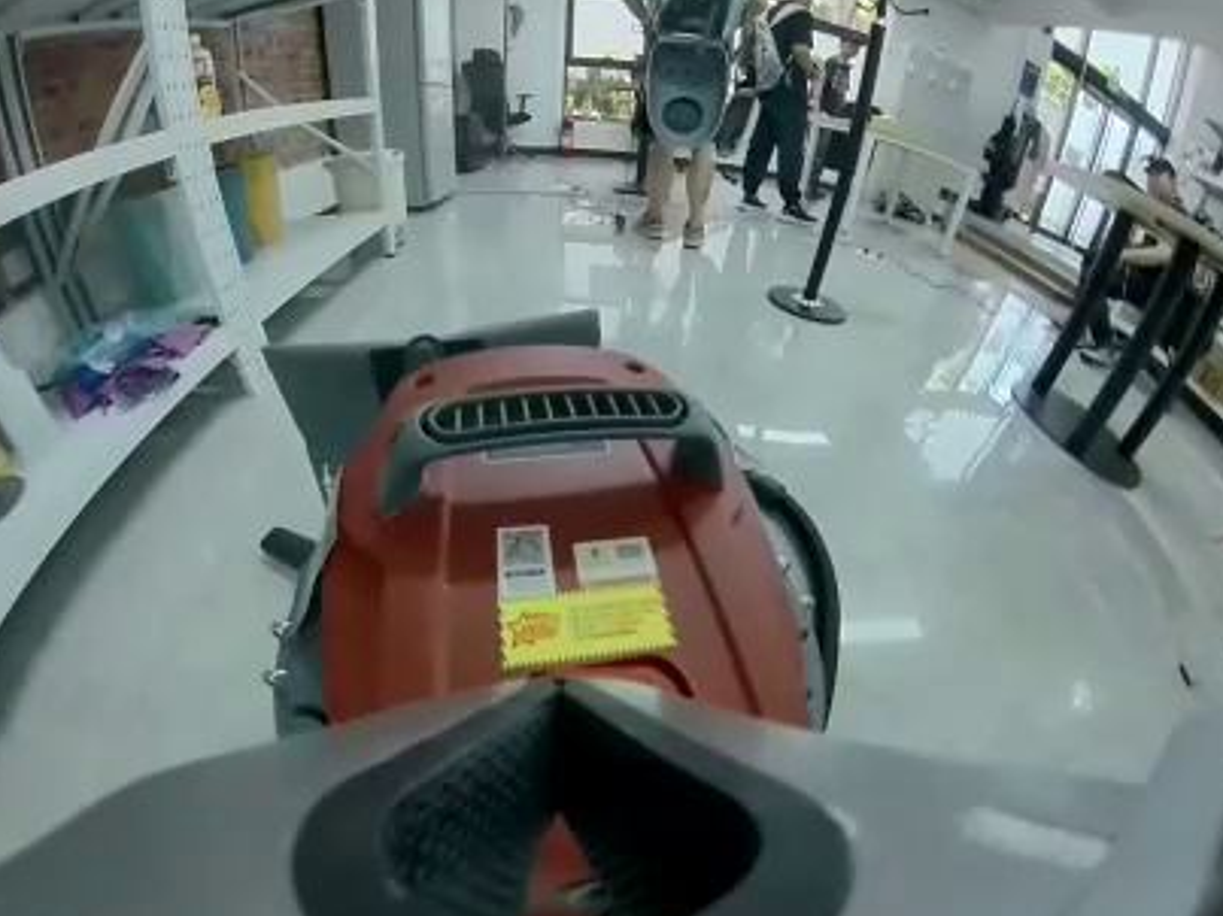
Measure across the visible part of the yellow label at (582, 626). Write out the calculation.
Actual size ≈ 6.0 cm
Opposite edges: (498, 639), (669, 614)
Size in pixels = √((669 − 498)² + (639 − 614)²) = 173 px
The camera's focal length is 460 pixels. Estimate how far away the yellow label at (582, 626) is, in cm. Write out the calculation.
Depth = focal length × actual size ÷ size in pixels = 460 × 6.0 ÷ 173 = 16.0 cm
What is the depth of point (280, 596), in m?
0.592
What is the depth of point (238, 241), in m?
1.059
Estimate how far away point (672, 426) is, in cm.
17.0
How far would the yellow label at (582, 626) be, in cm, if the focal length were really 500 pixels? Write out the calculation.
Depth = focal length × actual size ÷ size in pixels = 500 × 6.0 ÷ 173 = 17.3 cm
